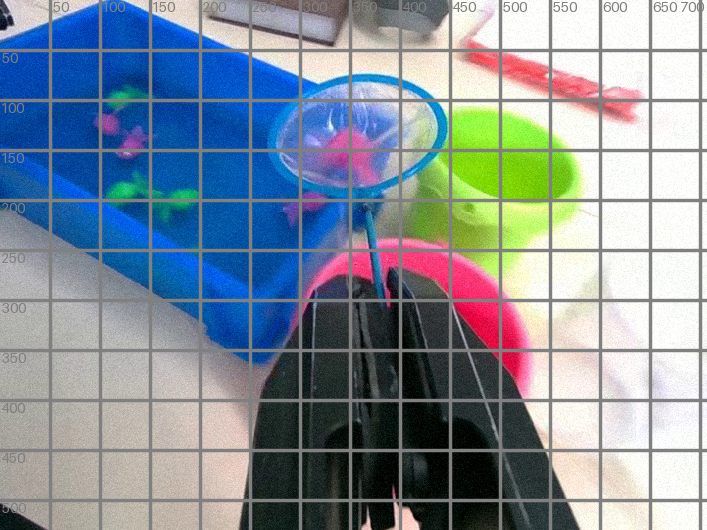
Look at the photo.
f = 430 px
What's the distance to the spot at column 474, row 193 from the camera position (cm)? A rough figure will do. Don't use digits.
twenty-six centimetres
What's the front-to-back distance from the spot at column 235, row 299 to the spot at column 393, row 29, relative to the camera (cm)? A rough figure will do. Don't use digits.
thirty-seven centimetres
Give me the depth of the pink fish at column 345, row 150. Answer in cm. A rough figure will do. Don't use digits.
eighteen centimetres
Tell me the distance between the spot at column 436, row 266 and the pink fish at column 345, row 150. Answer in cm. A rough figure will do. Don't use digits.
nine centimetres
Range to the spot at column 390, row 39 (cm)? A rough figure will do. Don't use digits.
fifty-seven centimetres
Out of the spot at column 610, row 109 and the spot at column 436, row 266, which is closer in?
the spot at column 436, row 266
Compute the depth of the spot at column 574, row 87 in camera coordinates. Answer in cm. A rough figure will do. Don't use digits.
fifty-three centimetres
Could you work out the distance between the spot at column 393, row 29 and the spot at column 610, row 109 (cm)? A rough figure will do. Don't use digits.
thirty centimetres
